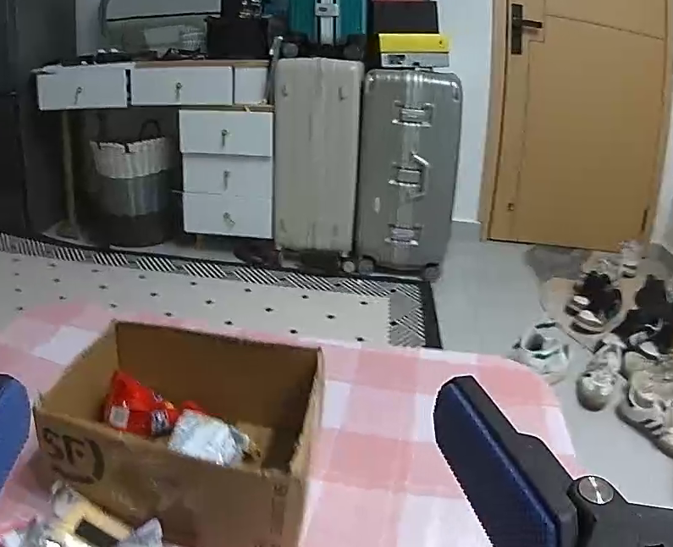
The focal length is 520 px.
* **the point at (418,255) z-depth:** 217cm
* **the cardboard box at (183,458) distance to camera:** 35cm
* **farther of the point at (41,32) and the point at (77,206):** the point at (77,206)
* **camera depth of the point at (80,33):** 232cm
